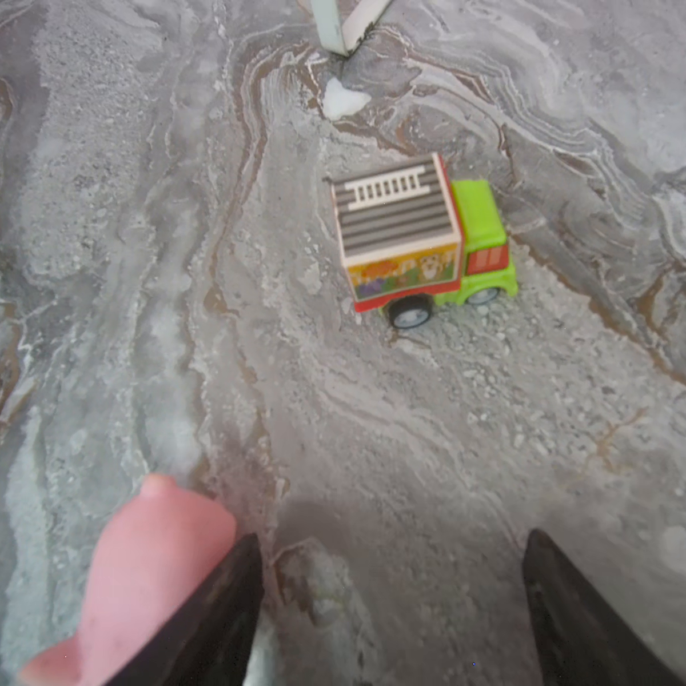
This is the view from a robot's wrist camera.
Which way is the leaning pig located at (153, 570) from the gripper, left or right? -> Looks like left.
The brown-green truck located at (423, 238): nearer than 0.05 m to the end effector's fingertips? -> no
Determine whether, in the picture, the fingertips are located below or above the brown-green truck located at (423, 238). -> In the picture, the fingertips are below the brown-green truck located at (423, 238).
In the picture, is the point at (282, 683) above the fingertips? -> No.
